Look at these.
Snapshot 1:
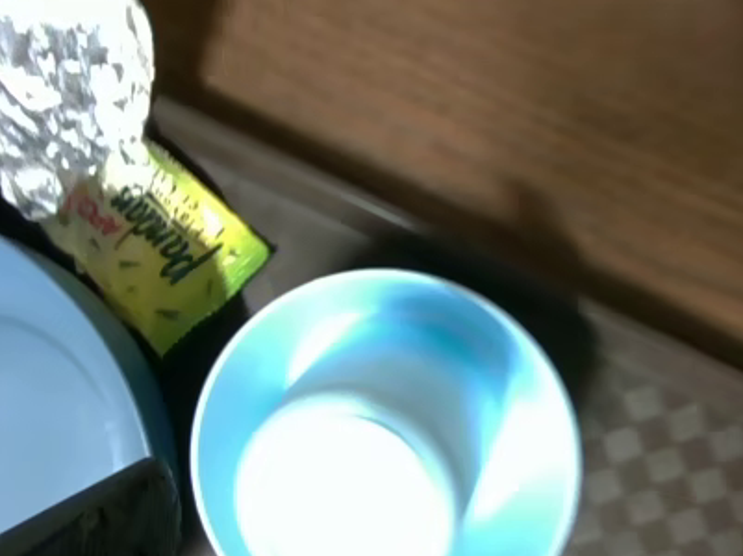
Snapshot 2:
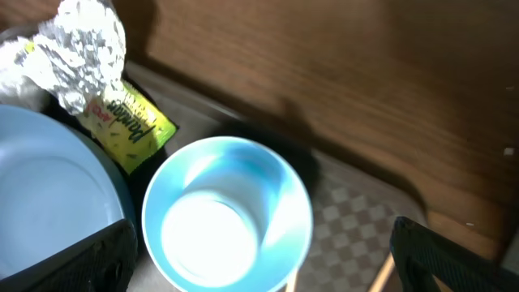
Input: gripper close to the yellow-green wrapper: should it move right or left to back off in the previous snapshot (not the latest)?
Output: Right
